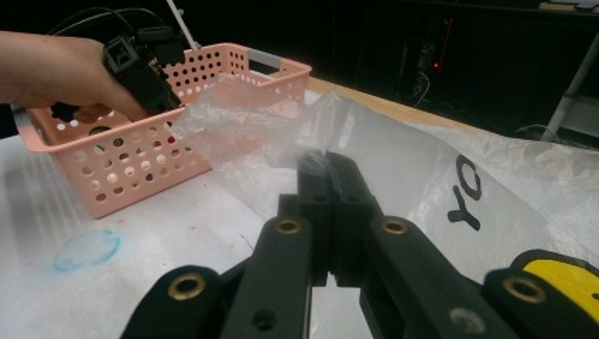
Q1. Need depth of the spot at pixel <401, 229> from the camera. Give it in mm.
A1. 72

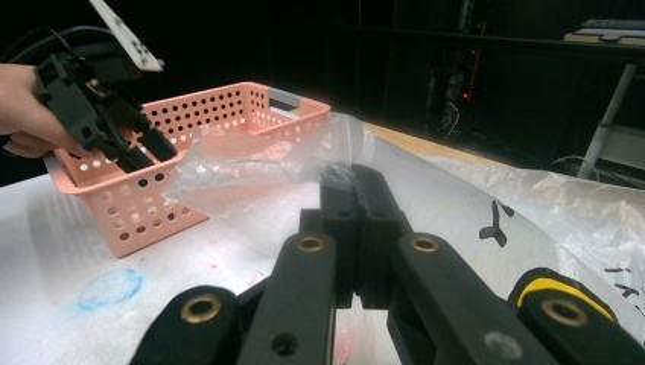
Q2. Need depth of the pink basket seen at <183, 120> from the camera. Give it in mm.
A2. 496

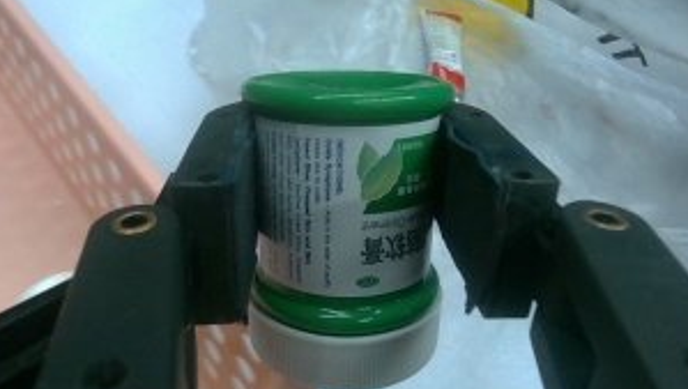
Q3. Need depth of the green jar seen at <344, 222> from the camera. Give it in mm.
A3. 91

